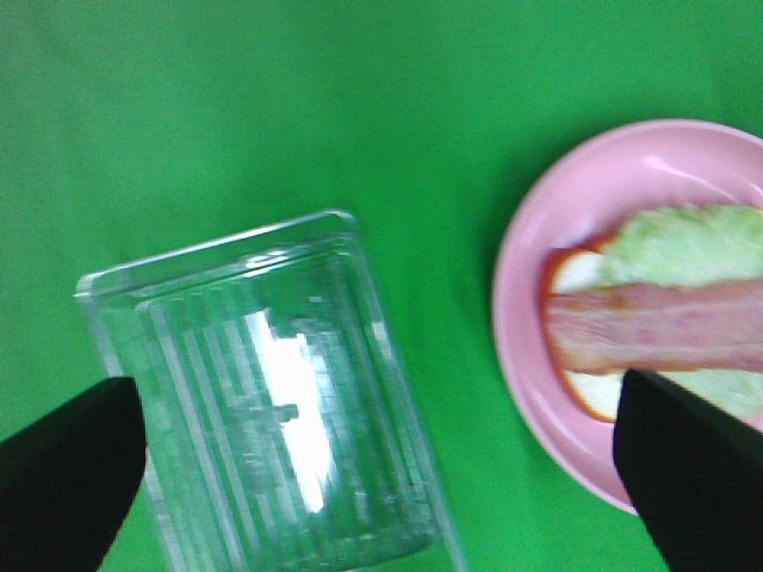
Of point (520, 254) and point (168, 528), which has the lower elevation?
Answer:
Point (168, 528).
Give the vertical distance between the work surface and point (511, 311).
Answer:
25 mm.
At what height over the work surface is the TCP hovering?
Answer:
209 mm.
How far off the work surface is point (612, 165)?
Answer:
15 mm.
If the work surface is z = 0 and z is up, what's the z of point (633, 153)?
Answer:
17 mm.
